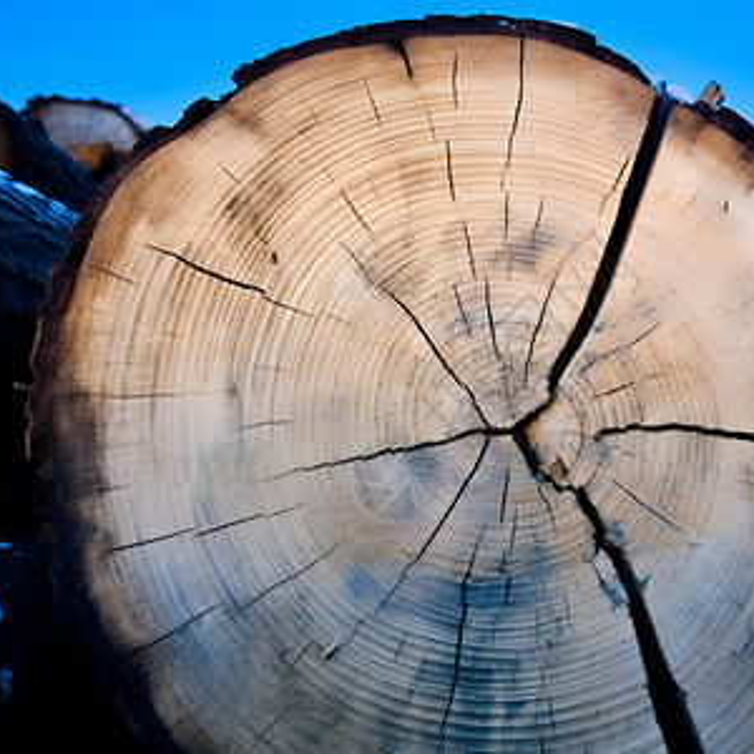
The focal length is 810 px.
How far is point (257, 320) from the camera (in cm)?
84.8
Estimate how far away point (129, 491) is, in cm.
86.0
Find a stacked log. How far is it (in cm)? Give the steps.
Pixel: (89, 131)
Opposite edges: (26, 106), (131, 149)
Size in the image = sqrt((131 - 26)^2 + (149 - 106)^2) = 113 px
Actual size ≈ 36.0 cm
Depth = focal length * actual size / size in the image = 810 * 36.0 / 113 = 258.1 cm
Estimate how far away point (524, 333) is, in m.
0.859
